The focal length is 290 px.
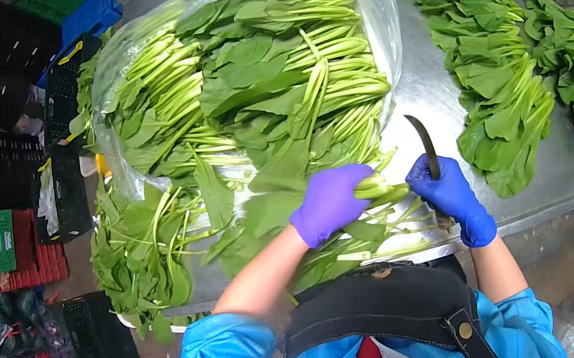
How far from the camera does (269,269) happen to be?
0.349m

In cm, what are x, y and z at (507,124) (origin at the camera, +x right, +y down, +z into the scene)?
(40.5, -12.2, 41.6)

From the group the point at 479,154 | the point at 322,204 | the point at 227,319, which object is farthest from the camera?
the point at 479,154

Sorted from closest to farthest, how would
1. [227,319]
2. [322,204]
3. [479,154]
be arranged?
1. [227,319]
2. [322,204]
3. [479,154]

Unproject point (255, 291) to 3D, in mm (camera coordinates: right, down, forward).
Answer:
(-39, 140, 342)

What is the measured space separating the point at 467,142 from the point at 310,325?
45.8 centimetres

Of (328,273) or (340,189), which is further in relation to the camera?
(328,273)

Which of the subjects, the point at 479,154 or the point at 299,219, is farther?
the point at 479,154

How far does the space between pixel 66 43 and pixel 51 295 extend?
91.92 inches

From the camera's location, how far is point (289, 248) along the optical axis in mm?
350

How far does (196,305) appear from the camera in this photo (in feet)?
1.896

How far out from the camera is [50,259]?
5.308 ft

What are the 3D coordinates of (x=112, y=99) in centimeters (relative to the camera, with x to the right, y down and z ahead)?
(-33.5, -17.3, 48.5)

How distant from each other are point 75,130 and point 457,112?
138.7 cm

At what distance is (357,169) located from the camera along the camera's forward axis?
0.379 metres

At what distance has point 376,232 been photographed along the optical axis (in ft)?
1.592

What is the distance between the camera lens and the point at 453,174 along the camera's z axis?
340 millimetres

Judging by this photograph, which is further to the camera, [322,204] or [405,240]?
[405,240]

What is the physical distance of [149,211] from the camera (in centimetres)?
58.7

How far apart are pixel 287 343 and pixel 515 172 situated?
0.519 metres

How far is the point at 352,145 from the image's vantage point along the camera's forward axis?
1.640ft

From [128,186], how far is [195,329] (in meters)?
0.473

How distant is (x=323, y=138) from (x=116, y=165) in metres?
0.448
